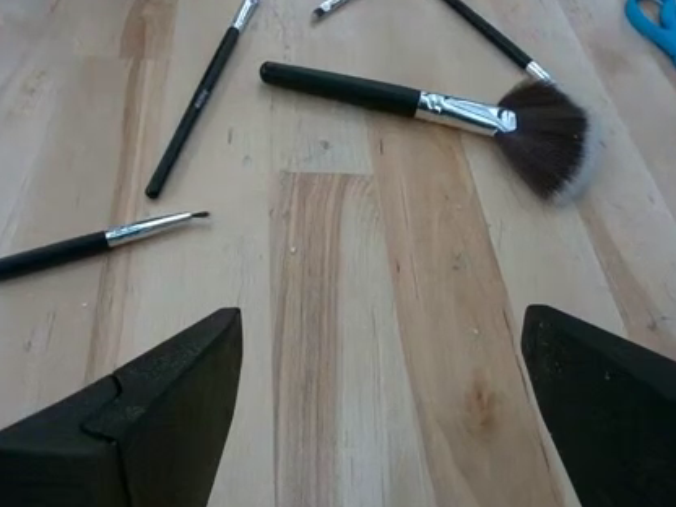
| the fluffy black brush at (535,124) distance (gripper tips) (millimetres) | 157 |
